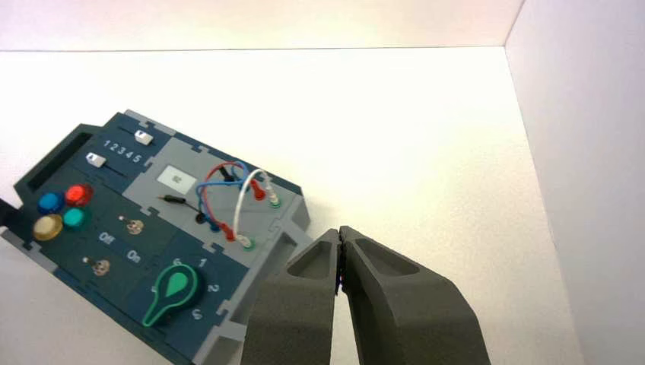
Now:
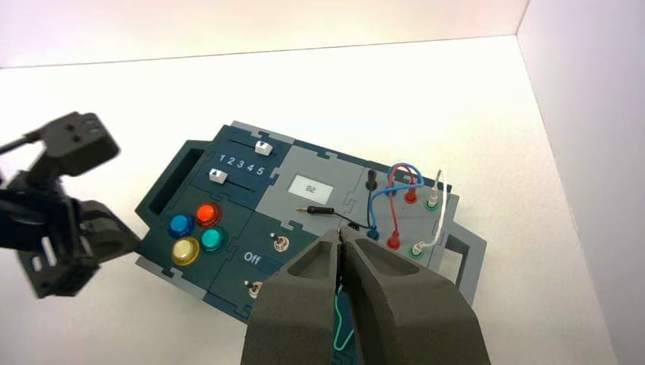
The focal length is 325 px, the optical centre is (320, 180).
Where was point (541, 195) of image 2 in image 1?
[521, 205]
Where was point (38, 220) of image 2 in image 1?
moved
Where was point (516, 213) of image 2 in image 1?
[497, 221]
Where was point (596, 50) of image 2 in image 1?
[580, 71]
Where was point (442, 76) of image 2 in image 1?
[432, 83]
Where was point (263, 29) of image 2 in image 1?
[257, 24]
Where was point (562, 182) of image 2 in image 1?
[541, 194]
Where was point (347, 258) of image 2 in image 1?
on the gripper
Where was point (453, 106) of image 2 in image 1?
[442, 113]
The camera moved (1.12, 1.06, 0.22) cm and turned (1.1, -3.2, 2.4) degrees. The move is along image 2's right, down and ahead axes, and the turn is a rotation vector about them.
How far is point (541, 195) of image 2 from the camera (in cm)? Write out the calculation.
Match in image 1: (521, 205)
Lens distortion: small
Corrected for the turn = (521, 205) rotated by (-1.1, 3.2, -2.4) degrees = (548, 203)
Shift in y = 203 - 195 = 8 px, too small to triangulate
Estimated depth ≈ 42.1 cm
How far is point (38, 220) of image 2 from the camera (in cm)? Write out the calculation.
Match in image 1: it moved, so can't triangulate
Estimated depth ≈ 28.3 cm
